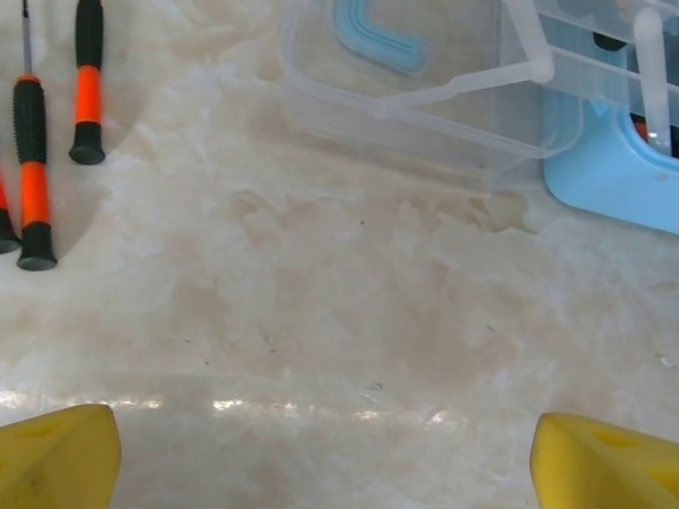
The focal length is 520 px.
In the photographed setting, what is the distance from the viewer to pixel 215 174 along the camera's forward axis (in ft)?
0.858

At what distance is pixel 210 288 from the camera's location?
9.61 inches

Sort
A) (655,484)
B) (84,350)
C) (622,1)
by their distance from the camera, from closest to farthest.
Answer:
(655,484), (622,1), (84,350)

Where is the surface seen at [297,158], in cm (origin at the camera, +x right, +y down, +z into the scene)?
(-2.2, -5.1, 27.7)

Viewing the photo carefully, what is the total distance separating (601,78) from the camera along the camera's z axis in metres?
0.227

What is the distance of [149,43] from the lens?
0.272 m

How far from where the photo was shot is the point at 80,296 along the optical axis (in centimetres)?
22.7

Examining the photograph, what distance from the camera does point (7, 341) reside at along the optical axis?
0.700 feet

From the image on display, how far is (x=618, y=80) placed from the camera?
0.226 meters

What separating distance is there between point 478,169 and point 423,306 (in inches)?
3.67

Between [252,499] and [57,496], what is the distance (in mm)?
165

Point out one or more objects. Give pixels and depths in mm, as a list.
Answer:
- table [307, 322]: 253 mm

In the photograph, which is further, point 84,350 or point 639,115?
point 639,115

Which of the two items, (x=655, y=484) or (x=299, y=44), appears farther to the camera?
(x=299, y=44)

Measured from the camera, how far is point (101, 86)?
0.846 feet

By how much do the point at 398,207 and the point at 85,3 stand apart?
0.635ft

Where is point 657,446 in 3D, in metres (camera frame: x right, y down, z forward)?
(0.047, 0.029, 0.079)

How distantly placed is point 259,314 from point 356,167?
0.097 metres
